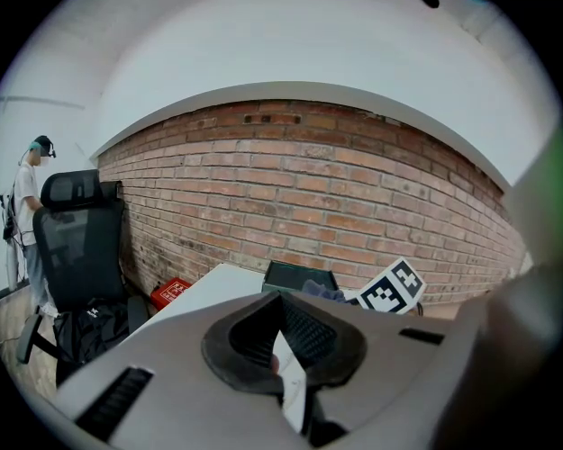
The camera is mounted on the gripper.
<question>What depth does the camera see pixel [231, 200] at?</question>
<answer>21.1 inches.</answer>
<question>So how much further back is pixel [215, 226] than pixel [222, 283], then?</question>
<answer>4.2 inches.</answer>
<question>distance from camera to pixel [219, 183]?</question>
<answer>20.9 inches.</answer>
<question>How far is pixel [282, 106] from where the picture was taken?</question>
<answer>16.8 inches.</answer>
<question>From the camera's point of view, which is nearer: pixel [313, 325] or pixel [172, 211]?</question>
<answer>Pixel [313, 325].</answer>
